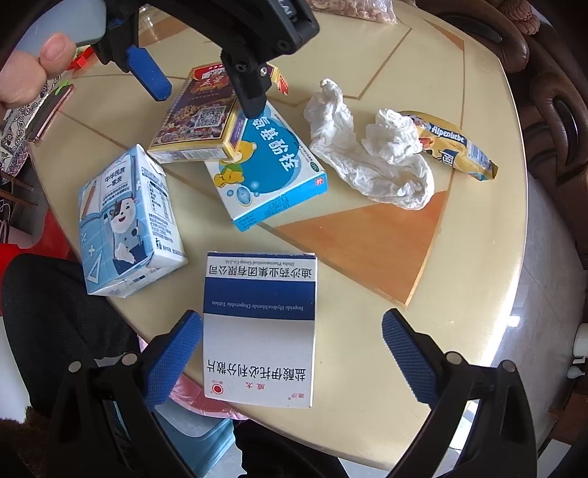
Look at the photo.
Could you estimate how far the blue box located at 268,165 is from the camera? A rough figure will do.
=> 13 cm.
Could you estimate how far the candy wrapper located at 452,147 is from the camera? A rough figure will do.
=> 13 cm.
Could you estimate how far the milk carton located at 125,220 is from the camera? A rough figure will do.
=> 10 cm.
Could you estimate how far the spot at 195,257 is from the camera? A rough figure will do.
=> 14 cm.
